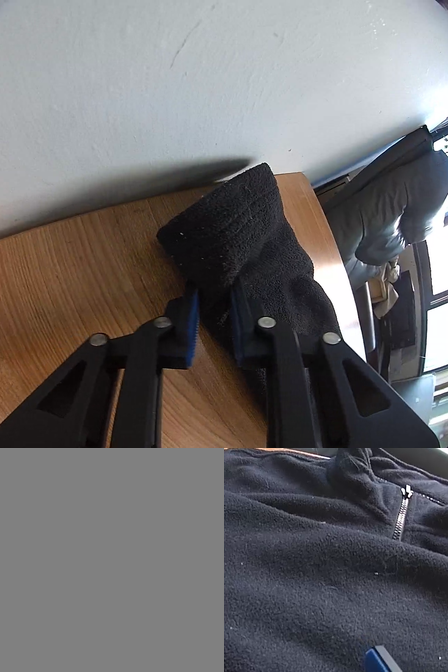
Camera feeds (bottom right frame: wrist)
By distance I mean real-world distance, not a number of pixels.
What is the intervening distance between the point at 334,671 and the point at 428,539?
142 millimetres

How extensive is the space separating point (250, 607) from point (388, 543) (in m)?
0.107

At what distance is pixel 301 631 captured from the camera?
133 millimetres

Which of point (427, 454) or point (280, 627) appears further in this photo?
point (427, 454)

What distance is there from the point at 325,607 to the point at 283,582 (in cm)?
3.0

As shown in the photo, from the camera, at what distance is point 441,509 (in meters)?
0.228

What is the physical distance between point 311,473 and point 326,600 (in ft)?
0.503

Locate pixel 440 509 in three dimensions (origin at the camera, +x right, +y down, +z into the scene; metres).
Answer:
(0.102, -0.049, 0.228)

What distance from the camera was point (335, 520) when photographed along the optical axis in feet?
0.703

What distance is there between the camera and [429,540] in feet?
0.692

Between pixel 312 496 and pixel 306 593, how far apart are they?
0.106m

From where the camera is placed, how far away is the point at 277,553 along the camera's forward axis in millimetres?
165

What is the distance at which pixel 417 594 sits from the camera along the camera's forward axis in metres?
0.167

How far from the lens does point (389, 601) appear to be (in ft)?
0.523

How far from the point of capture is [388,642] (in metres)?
0.139

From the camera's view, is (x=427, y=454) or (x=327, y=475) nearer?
(x=327, y=475)

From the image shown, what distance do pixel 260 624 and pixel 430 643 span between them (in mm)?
103

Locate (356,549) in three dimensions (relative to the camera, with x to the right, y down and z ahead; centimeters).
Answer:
(1.5, -0.7, 17.8)

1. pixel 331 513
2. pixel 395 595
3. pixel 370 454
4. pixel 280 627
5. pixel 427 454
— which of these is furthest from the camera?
pixel 427 454

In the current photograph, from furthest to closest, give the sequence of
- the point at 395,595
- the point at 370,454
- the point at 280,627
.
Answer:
the point at 370,454 > the point at 395,595 > the point at 280,627

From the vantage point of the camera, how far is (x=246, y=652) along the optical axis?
4.50 inches

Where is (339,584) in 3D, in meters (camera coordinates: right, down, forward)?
(0.002, 0.015, 0.161)
